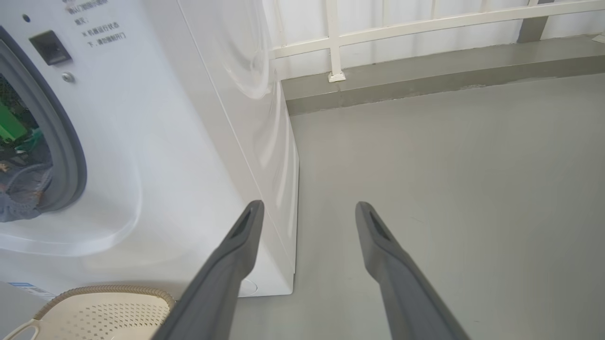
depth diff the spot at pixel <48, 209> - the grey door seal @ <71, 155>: 5 cm.
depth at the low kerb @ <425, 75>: 84 cm.
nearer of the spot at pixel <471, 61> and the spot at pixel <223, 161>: The spot at pixel <223, 161>.
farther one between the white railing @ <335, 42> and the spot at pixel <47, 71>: The white railing @ <335, 42>.
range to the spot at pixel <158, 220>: 25 cm.
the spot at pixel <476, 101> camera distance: 78 cm.
